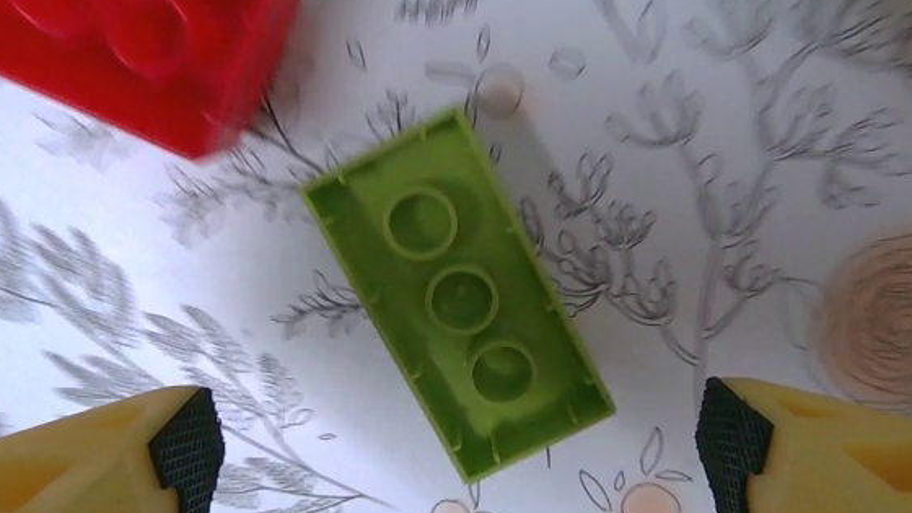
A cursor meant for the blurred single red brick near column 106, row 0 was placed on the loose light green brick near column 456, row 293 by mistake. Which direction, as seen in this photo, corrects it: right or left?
left

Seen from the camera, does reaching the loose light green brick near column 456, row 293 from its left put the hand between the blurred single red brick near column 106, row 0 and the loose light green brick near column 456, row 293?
yes

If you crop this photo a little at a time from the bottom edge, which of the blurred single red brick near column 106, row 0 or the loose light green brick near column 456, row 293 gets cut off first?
the loose light green brick

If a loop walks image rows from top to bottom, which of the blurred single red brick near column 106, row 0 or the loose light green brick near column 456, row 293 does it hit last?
the loose light green brick

